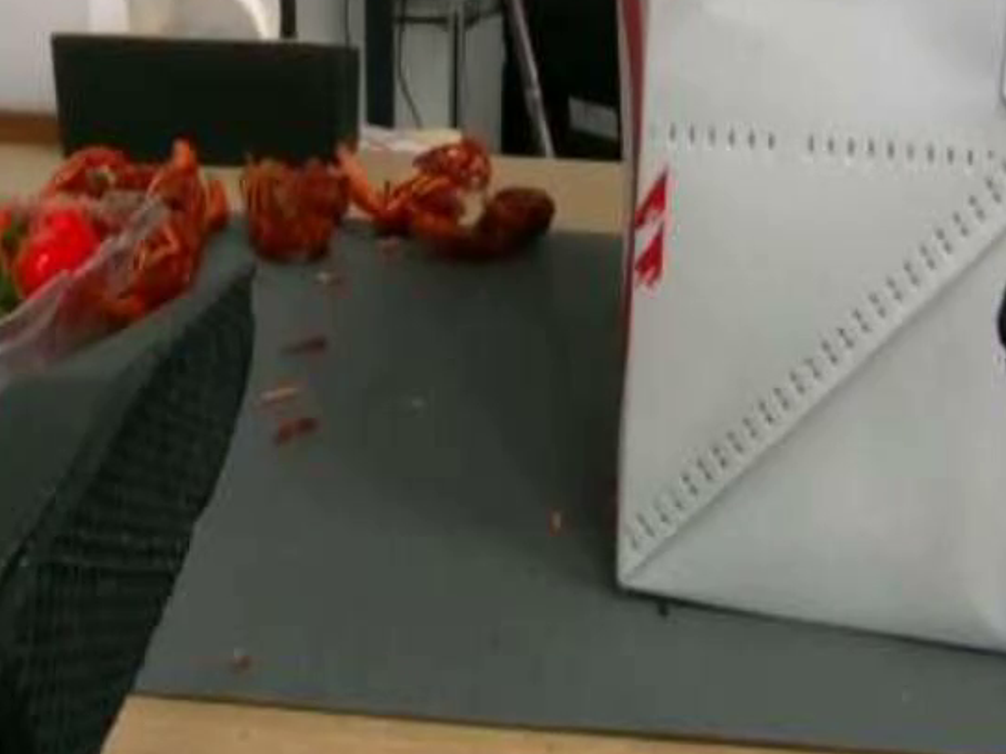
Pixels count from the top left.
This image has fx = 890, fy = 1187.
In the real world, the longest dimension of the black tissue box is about 24.5 centimeters.
